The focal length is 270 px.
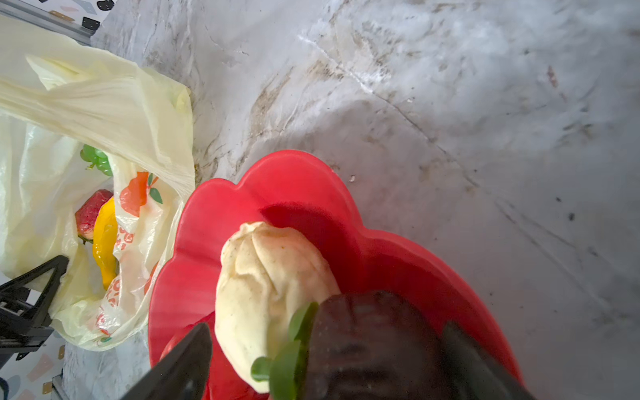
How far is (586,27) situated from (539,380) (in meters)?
0.14

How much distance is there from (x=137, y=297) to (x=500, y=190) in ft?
1.07

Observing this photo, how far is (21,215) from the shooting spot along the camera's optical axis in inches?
12.66

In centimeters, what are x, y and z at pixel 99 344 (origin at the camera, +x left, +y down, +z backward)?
(25.3, 15.4, -32.7)

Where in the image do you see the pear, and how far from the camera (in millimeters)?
(267, 280), 126 millimeters

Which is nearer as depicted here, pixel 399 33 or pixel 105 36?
pixel 399 33

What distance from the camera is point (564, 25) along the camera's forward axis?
0.357ft

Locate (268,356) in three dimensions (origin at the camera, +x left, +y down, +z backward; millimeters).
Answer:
(21, 58, -113)

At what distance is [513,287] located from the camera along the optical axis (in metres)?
0.12

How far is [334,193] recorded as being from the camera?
0.396ft

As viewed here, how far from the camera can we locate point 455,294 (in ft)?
0.29

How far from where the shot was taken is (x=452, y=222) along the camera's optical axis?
5.30 inches

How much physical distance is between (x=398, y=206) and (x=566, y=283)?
7.6cm

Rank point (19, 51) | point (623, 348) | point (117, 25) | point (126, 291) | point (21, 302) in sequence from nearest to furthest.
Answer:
point (623, 348) < point (19, 51) < point (126, 291) < point (21, 302) < point (117, 25)

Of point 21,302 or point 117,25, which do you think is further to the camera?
point 117,25

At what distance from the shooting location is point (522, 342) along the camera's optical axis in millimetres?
116

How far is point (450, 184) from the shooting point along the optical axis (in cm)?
13.5

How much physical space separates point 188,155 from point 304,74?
142mm
